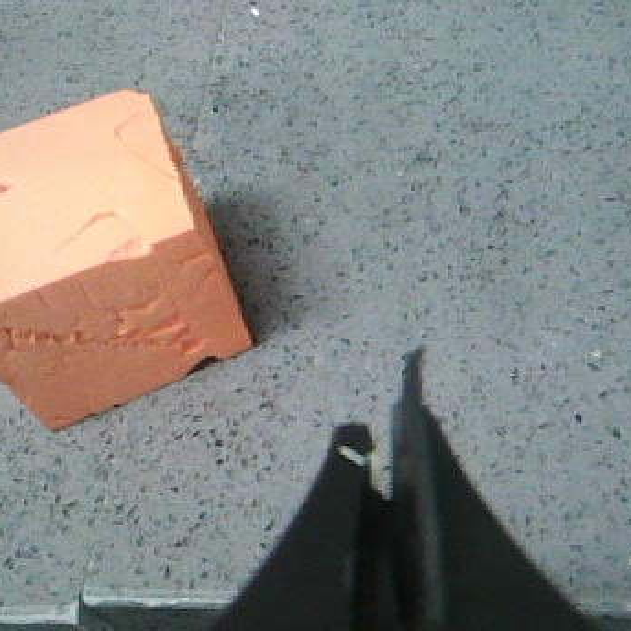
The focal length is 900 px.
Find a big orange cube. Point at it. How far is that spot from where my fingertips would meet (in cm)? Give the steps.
Where the fingertips would meet: pixel (395, 490), depth ~ 11.7 cm
Big orange cube: pixel (87, 283), depth ~ 22.3 cm
Forward = object depth - fingertip depth = 22.3 - 11.7 = 10.6 cm
Right of the fingertips ~ -7.3 cm
Down from the fingertips ~ -2.2 cm
Straight-line distance = sqrt(forward**2 + right**2 + down**2) = sqrt(10.6**2 + (-7.3)**2 + (-2.2)**2) = 13.1 cm
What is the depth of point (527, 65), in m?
0.326
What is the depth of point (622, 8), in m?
0.338
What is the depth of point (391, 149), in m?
0.310
